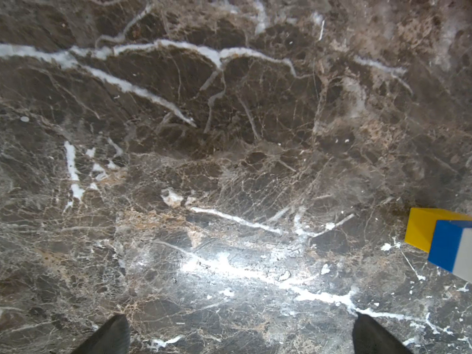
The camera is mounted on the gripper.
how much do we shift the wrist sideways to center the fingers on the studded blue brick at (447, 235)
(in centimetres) 15.2 centimetres right.
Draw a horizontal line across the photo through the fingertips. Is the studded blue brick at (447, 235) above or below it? Above.
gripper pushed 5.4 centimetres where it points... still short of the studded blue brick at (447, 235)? Yes.
